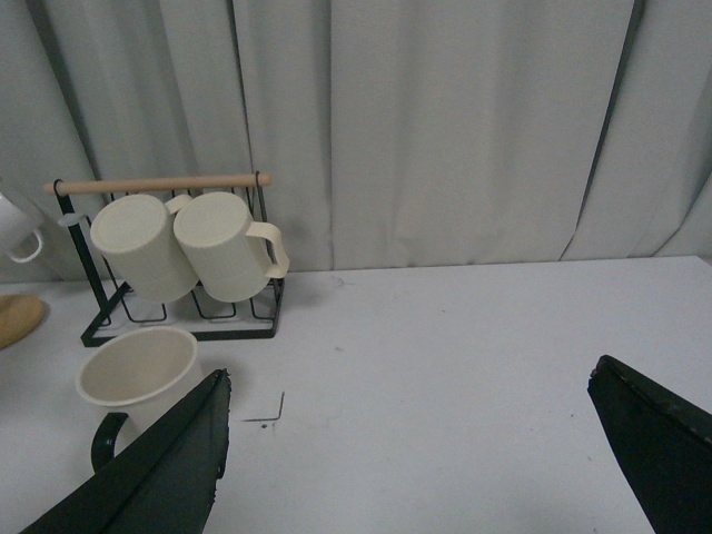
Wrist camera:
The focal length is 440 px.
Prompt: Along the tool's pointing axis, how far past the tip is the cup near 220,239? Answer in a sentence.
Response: The forward distance from the fingertips along the tool axis to the cup near 220,239 is 0.304m.

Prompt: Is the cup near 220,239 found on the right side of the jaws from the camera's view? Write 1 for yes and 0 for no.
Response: 0

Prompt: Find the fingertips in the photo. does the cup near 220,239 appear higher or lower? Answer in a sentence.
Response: In the photo, the cup near 220,239 appears higher than the fingertips.

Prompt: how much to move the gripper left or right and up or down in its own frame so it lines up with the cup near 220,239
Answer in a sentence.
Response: To center the cup near 220,239 on the tool axis, the gripper moves 0.138m left and 0.114m down.

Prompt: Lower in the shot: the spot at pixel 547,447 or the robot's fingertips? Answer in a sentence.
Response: In the shot, the spot at pixel 547,447 appears lower than the robot's fingertips.

